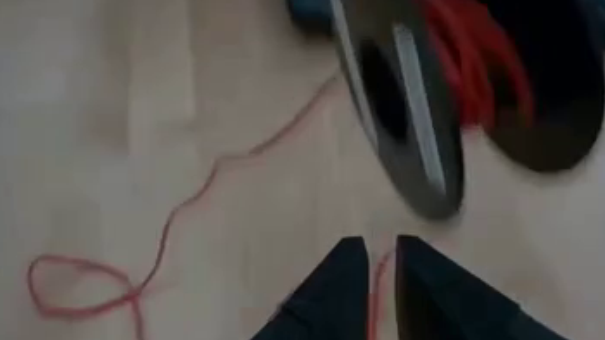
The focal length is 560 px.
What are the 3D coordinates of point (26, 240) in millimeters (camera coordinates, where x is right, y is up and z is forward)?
(-149, -38, 308)

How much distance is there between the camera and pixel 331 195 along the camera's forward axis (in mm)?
324

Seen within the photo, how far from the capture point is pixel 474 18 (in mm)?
116

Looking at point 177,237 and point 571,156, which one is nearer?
point 571,156

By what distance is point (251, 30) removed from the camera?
0.429 metres

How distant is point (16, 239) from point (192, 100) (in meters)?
0.136

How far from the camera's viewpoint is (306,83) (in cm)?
38.8

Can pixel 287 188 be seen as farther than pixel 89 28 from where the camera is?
No

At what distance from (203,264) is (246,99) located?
0.420ft

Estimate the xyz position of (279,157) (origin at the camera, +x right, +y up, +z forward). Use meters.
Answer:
(-0.014, 0.007, 0.344)

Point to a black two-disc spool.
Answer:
(412,111)

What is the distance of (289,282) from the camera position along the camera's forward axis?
0.288 m

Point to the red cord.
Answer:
(374,304)

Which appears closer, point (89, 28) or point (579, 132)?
point (579, 132)

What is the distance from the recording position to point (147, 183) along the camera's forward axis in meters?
0.333

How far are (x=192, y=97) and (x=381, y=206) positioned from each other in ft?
0.494

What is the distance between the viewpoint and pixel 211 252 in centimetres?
30.0

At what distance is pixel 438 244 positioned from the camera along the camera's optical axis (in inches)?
11.86

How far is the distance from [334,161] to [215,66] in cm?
12.3
